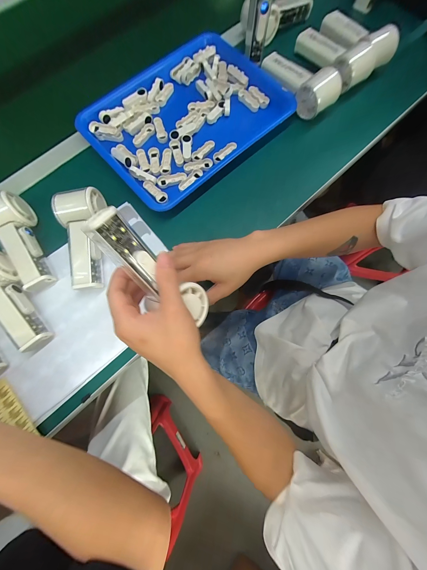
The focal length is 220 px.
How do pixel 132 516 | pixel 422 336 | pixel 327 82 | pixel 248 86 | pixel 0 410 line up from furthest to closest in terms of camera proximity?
pixel 248 86, pixel 327 82, pixel 0 410, pixel 422 336, pixel 132 516

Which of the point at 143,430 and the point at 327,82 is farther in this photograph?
the point at 143,430

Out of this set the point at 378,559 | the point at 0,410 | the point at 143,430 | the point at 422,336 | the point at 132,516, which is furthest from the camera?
the point at 143,430

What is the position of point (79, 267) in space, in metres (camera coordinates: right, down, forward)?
(-0.196, -0.026, 0.316)

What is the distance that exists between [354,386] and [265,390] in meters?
0.216

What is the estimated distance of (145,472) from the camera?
469 millimetres

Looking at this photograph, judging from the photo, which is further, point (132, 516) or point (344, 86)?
point (344, 86)

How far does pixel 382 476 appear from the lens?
0.619ft

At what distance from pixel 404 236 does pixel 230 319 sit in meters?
0.412

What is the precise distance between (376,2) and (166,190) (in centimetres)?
64.5

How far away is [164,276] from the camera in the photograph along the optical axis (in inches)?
8.22

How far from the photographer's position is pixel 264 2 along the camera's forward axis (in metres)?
0.350

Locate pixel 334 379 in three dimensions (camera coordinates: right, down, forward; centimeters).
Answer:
(19.3, 15.1, 34.3)

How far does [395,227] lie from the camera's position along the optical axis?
293mm

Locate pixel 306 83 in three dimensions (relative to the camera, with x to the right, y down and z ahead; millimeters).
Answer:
(161, -349, 374)

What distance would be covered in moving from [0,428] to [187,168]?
1.392 feet

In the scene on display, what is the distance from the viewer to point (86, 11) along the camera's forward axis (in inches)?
24.44

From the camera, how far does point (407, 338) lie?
27.7 cm

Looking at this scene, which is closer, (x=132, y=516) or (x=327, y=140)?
(x=132, y=516)

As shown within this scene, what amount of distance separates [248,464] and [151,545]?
4.43 inches

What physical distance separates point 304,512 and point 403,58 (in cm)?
79.8

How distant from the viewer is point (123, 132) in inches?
15.58

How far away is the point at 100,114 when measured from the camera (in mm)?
382
